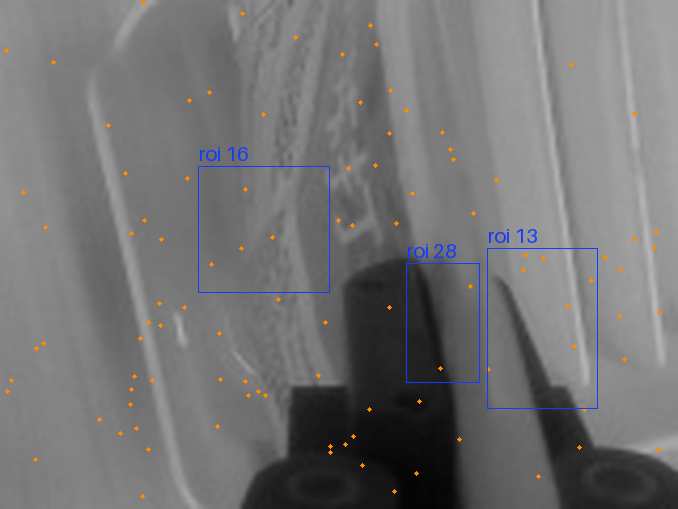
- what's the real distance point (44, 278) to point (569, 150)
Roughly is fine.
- 0.18 metres.
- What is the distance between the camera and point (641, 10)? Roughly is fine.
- 0.27 metres.
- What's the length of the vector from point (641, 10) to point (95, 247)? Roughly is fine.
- 0.19 metres.
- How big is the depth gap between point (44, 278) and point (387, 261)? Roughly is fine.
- 0.19 metres.
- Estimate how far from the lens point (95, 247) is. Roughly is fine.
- 0.31 metres.
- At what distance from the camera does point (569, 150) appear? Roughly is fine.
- 0.28 metres.
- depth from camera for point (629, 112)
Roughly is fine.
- 0.27 metres.
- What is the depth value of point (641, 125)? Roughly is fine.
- 0.27 metres.
